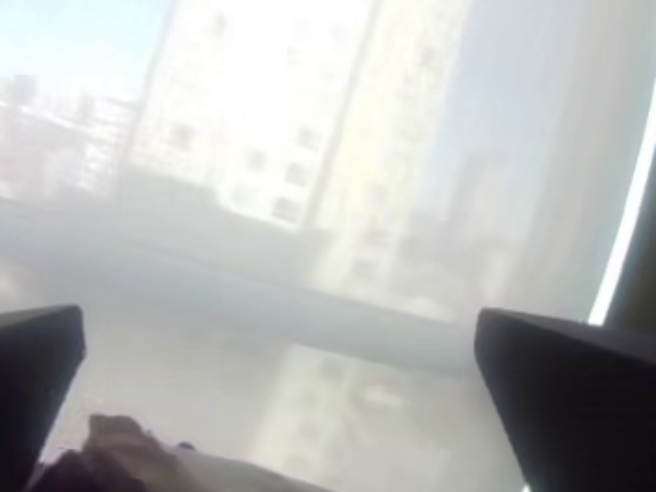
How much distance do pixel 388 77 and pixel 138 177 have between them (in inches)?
11.25

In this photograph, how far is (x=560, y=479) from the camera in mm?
84

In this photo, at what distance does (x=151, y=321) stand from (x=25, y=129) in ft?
0.781

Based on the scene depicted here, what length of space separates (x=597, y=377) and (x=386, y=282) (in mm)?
636

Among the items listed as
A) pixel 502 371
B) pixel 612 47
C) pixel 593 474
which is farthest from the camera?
pixel 612 47

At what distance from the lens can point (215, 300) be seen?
66.5 centimetres

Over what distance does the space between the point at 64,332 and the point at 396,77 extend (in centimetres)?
61.8

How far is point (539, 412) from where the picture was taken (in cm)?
9.0

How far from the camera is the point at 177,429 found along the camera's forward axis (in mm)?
675

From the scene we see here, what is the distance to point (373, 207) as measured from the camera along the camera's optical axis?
2.273 feet

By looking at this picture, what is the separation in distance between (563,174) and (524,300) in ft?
0.532

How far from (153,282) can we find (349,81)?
29.5 centimetres

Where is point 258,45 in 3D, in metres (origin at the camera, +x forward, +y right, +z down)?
(0.633, -0.071, -0.205)

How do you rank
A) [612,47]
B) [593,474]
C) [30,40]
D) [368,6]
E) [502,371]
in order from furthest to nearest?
1. [612,47]
2. [368,6]
3. [30,40]
4. [502,371]
5. [593,474]

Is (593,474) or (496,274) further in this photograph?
(496,274)

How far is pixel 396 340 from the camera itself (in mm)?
726

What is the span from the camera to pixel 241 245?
663mm

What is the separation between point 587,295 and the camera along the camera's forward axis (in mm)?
790

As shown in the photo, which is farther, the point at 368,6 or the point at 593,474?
the point at 368,6

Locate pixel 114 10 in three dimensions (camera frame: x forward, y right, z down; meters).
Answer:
(0.590, -0.215, -0.235)

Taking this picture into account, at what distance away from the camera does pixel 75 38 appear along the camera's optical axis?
585 millimetres

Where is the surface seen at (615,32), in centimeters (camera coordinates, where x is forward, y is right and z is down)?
(74.1, 38.0, -26.5)

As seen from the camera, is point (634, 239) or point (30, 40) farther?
point (634, 239)
